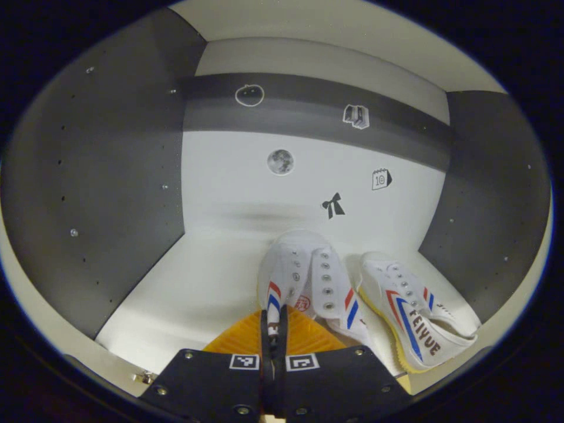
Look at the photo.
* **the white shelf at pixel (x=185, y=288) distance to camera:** 21.6 centimetres.
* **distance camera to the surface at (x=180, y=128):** 25.2 centimetres.
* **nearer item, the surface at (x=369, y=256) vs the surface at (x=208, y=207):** The surface at (x=369, y=256).
